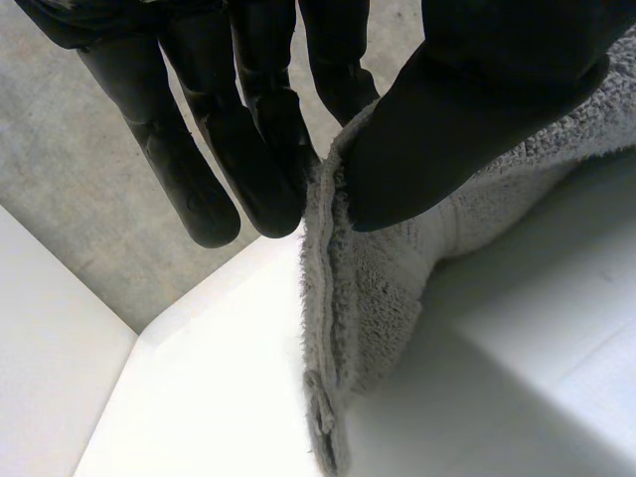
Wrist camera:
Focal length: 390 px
**Looking at this photo, what's the depth of the spot at (39, 359), in centimetres?**
43.9 cm

**Tell me how far it is between the spot at (115, 277) and the spot at (44, 157). I need it in centimetres.**
20.8 cm

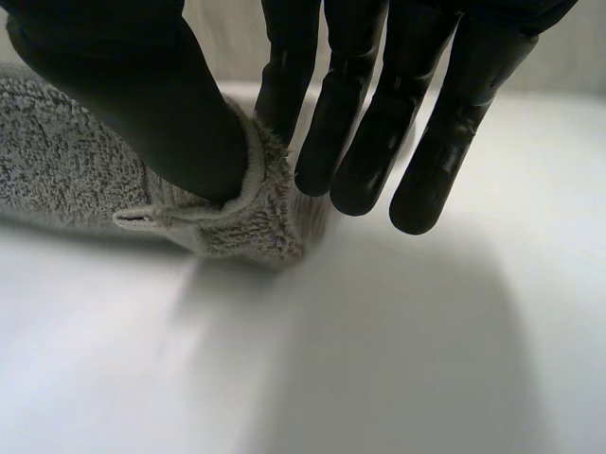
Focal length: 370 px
**Looking at this photo, what's the depth of the spot at (567, 71), in centimetres?**
57.0 cm

**Tell me how far it is between the spot at (202, 29) and the spot at (584, 80). I need it in centimetres.**
62.8 cm

